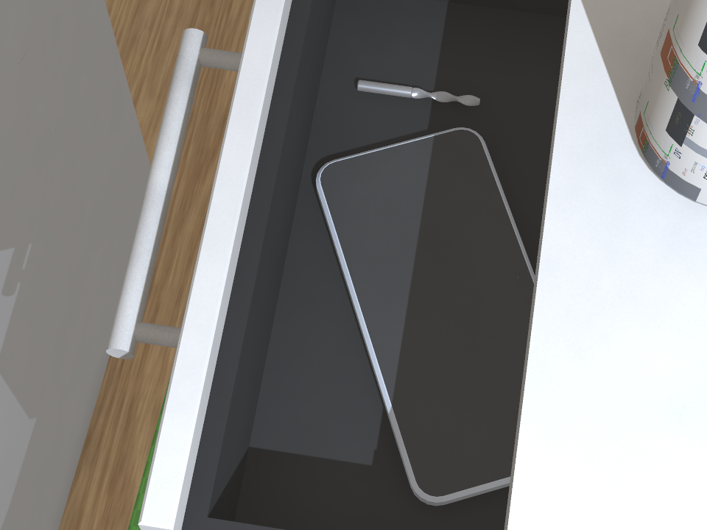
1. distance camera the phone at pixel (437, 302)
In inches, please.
24.8 inches
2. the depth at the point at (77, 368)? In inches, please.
75.9 inches
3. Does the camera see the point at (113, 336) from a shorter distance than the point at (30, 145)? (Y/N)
Y
